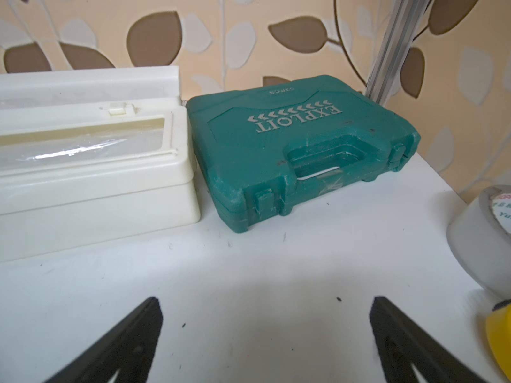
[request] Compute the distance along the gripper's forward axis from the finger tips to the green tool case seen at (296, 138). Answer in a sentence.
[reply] Projected onto the approach axis, the distance from the fingertips to the green tool case seen at (296, 138) comes to 168 millimetres.
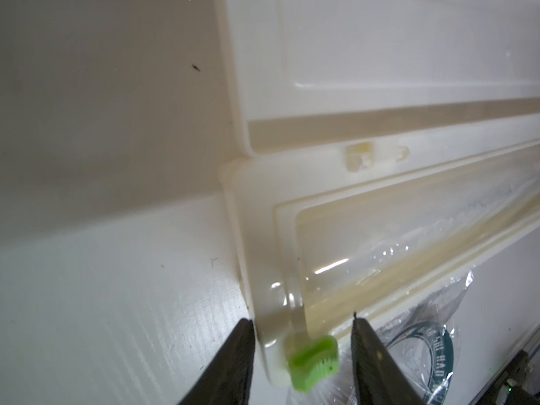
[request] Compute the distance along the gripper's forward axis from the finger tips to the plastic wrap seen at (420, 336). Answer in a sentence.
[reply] Projected onto the approach axis, the distance from the fingertips to the plastic wrap seen at (420, 336) comes to 114 millimetres.
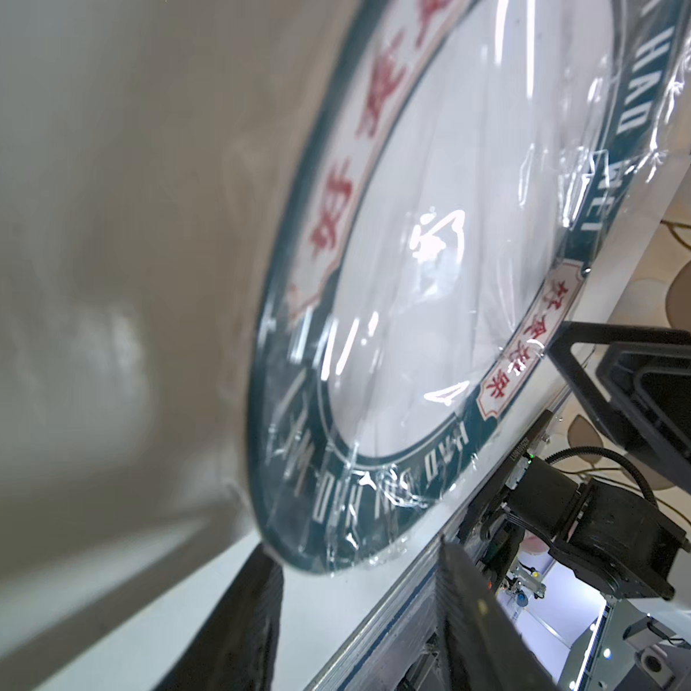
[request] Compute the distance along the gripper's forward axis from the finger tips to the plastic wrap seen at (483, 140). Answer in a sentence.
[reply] Projected onto the approach axis, the distance from the fingertips to the plastic wrap seen at (483, 140) comes to 32 millimetres.
